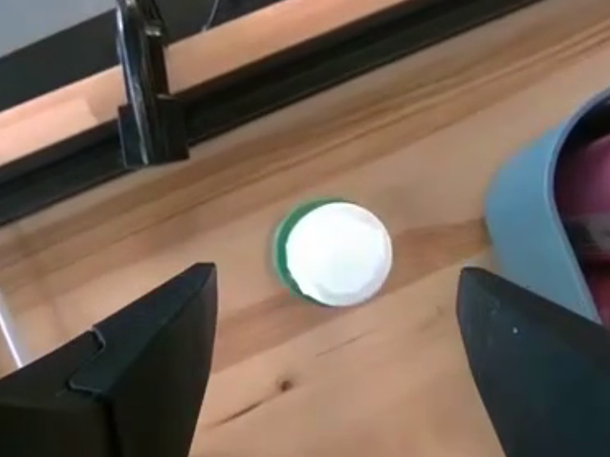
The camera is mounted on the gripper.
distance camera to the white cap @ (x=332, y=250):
13.5 cm.
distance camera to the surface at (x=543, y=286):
19.6 cm.
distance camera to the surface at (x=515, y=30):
24.6 cm.
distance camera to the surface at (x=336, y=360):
23.6 cm.
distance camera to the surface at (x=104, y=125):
21.0 cm.
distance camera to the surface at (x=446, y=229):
24.1 cm.
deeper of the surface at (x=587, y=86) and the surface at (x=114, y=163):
The surface at (x=587, y=86).
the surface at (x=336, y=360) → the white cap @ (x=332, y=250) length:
11.4 cm.
